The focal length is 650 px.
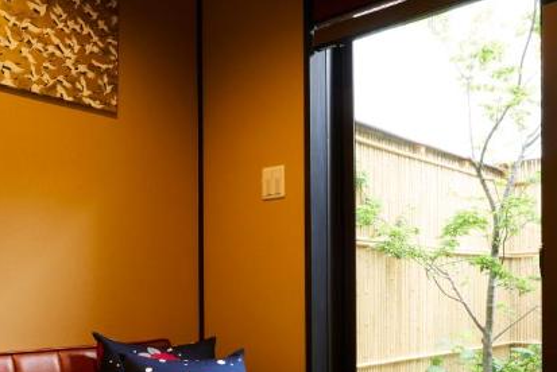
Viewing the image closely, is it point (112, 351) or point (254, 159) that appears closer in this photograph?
point (112, 351)

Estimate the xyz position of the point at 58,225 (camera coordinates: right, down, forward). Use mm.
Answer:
(-866, 171, 2628)

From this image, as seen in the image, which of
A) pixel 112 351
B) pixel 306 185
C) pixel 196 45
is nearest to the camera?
pixel 112 351

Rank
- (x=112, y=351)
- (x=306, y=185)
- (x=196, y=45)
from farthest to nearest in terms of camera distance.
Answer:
1. (x=196, y=45)
2. (x=306, y=185)
3. (x=112, y=351)

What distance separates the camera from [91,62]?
2797mm

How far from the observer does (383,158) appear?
3.08m

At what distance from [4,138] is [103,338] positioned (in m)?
0.83

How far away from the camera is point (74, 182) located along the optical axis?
8.88 ft

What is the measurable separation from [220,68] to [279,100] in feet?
1.45

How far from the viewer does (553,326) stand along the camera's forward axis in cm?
202

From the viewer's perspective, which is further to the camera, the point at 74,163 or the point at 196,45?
the point at 196,45

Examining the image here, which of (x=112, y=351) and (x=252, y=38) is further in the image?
(x=252, y=38)

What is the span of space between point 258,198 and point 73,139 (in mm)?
793

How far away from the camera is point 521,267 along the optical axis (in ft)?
8.80

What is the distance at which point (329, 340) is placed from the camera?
8.79ft

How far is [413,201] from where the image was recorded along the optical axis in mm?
3136

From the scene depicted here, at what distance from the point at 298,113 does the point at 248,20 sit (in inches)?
22.3

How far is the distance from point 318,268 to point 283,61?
91 cm

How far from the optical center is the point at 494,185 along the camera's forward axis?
2.97 metres

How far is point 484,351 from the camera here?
294 cm

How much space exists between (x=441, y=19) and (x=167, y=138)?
135cm

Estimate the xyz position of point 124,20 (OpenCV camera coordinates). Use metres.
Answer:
(-0.65, -0.69, 2.98)

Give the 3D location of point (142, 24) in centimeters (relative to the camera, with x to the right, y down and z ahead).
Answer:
(-59, -69, 305)
